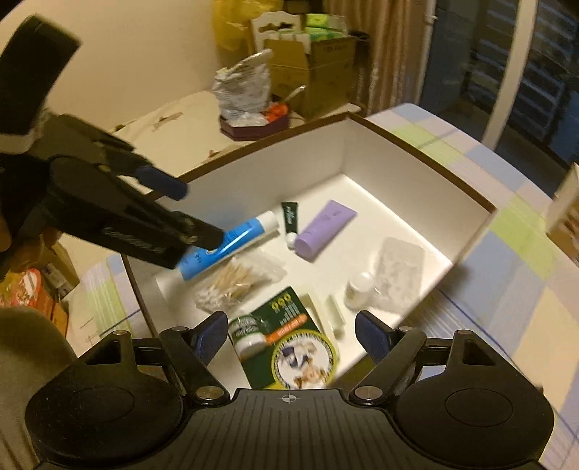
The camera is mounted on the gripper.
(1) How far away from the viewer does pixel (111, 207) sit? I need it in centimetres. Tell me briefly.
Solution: The distance between the lens and pixel (111, 207) is 9.0 cm.
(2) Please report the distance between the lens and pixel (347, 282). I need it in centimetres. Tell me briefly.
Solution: The camera sees pixel (347, 282) at a depth of 24.5 cm.
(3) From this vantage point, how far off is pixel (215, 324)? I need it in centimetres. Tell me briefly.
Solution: The camera sees pixel (215, 324) at a depth of 10.3 cm.
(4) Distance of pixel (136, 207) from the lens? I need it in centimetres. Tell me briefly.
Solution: The estimated depth of pixel (136, 207) from the camera is 10.4 cm.
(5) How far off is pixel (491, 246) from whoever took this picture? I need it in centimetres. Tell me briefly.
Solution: Along the camera's viewing axis, pixel (491, 246) is 28.2 cm out.
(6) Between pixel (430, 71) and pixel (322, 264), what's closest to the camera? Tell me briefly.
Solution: In the comparison between pixel (430, 71) and pixel (322, 264), the closer to the camera is pixel (322, 264).
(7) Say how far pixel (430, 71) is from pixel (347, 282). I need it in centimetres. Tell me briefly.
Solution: Pixel (347, 282) lies at a distance from pixel (430, 71) of about 166.5 cm.
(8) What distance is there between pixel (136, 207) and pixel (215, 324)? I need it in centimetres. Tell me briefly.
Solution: The estimated distance from pixel (215, 324) to pixel (136, 207) is 6.3 cm.
